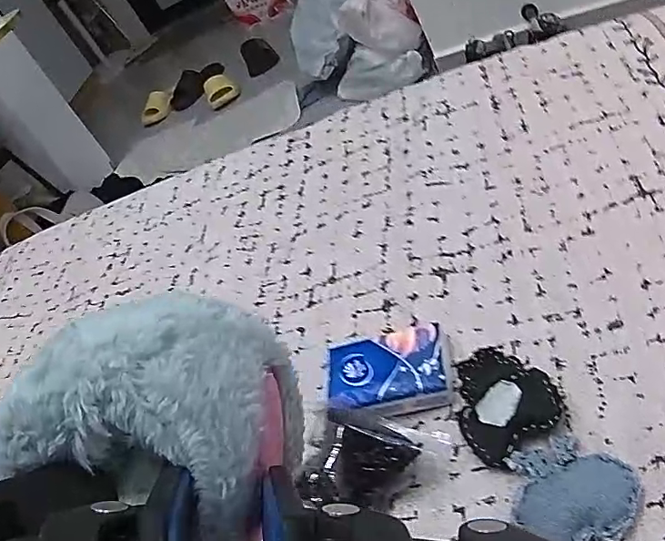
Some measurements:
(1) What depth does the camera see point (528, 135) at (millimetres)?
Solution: 522
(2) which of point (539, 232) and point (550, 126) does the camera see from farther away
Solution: point (550, 126)
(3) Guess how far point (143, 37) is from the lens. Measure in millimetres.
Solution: 3268
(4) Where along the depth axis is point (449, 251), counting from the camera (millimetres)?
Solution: 476
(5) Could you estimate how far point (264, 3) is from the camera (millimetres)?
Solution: 2529
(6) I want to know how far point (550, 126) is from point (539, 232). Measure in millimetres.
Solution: 118
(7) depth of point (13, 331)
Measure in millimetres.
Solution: 685
